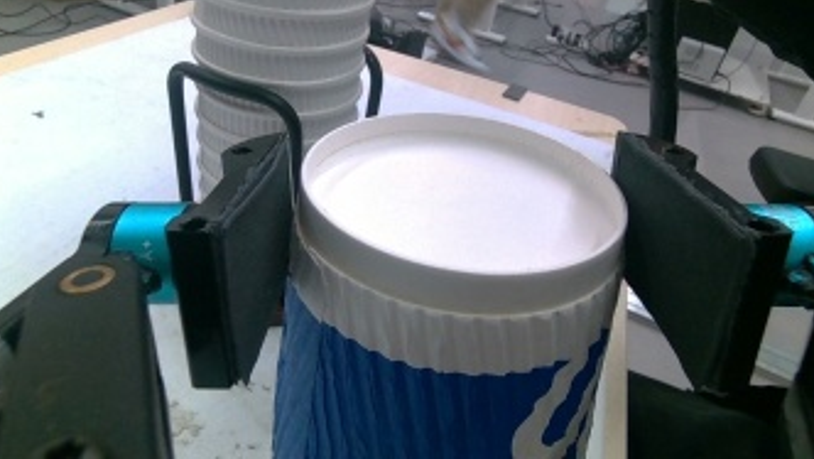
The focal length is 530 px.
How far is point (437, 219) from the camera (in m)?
0.087
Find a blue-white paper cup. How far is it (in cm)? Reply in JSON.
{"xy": [457, 273], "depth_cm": 7.4}
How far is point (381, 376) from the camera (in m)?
0.080
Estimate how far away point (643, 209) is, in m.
0.094
